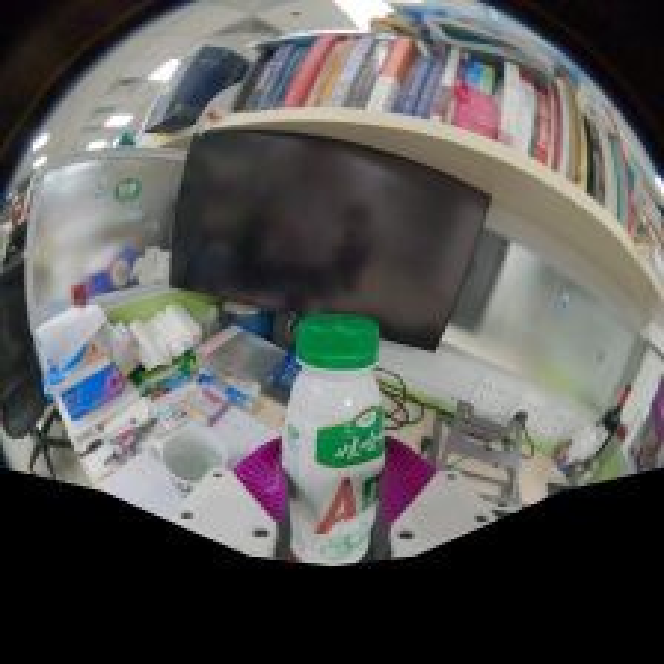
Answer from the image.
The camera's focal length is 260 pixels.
How far is the cluttered desk at pixel (179, 401) from me, looking through this camera? In meters, please. That's 0.374 m.
Looking at this photo, what's the depth of pixel (256, 128)? In meters, please. Its depth is about 0.333 m.
From the camera's viewpoint, is the white plastic bottle at pixel (336, 446) closer in than pixel (374, 123)? Answer yes or no. yes
Please compare pixel (520, 342) and pixel (413, 117) and say which is nearer to the camera. It's pixel (413, 117).
Tell me how far into the scene the large dark monitor at pixel (327, 223) sits, measured from the camera. In meters, please. Roughly 0.401 m.
From the camera's point of view, is pixel (443, 508) or pixel (508, 226) farther away? My answer is pixel (508, 226).
